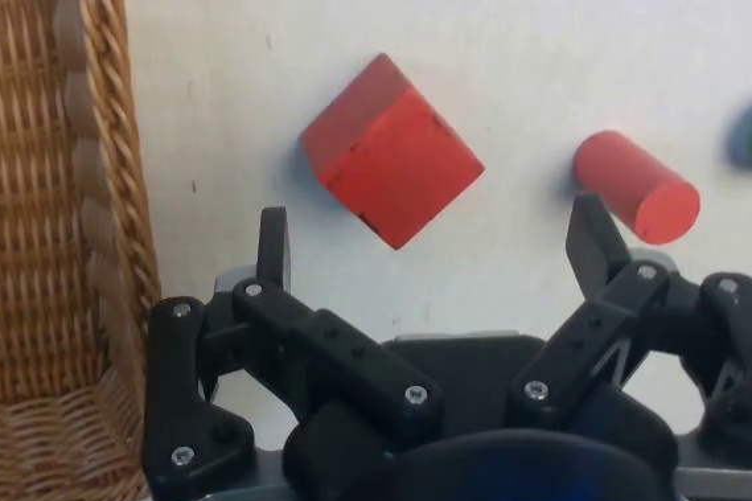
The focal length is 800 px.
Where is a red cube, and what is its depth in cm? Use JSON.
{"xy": [379, 148], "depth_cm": 30.5}
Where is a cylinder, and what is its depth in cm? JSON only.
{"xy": [656, 204], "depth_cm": 32.7}
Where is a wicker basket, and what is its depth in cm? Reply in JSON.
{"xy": [33, 278], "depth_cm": 34.7}
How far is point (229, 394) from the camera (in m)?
0.419
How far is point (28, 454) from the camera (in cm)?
36.6
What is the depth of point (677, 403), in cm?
47.7
